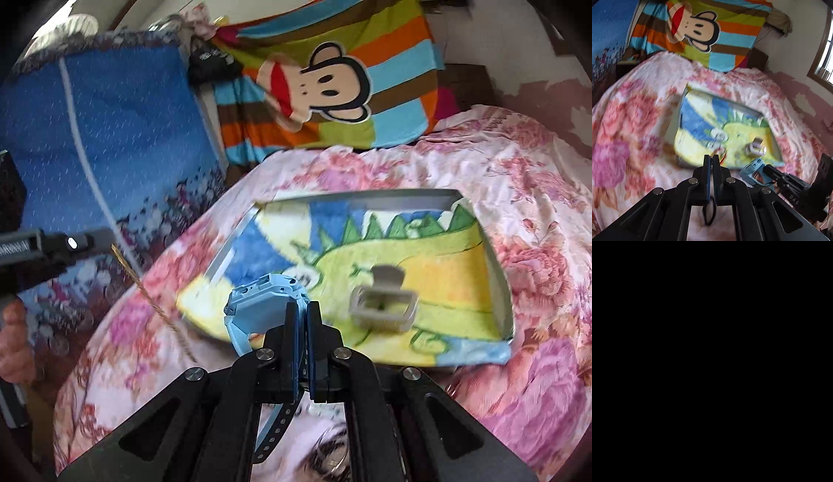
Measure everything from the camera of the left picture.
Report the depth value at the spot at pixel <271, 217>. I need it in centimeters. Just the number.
39.0
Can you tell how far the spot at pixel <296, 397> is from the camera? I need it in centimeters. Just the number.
6.7
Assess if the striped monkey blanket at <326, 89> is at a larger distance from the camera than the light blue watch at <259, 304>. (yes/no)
Yes.
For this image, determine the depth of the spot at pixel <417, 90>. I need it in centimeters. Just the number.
86.7
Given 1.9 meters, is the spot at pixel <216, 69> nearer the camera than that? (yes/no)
Yes.
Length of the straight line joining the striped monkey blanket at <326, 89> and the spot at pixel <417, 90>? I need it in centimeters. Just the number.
55.1
